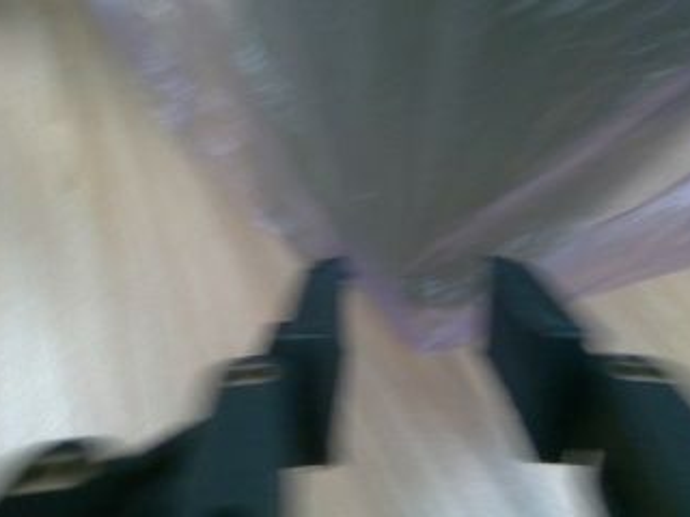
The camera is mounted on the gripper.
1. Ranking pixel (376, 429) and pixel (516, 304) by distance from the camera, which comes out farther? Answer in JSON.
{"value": "pixel (376, 429)"}
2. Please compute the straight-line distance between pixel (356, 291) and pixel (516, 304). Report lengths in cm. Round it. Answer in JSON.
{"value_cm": 12}
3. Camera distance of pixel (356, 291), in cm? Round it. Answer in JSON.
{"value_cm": 19}
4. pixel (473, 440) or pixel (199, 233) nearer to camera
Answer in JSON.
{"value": "pixel (473, 440)"}
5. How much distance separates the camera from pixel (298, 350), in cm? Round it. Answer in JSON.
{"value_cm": 7}
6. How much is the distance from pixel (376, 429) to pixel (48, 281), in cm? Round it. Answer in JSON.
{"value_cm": 13}
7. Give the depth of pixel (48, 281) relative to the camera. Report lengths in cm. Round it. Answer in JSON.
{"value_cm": 18}
